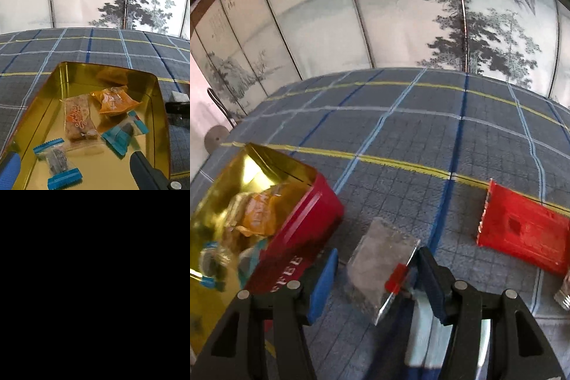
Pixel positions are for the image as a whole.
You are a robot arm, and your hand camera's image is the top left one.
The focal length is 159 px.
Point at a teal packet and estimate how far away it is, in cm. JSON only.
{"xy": [123, 133], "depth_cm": 20.5}
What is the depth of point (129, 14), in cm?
86.6
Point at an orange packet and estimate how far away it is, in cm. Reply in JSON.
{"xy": [114, 101], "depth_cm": 23.6}
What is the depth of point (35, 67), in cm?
36.9
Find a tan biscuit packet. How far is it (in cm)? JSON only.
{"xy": [78, 120], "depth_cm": 21.9}
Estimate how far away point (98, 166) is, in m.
0.194
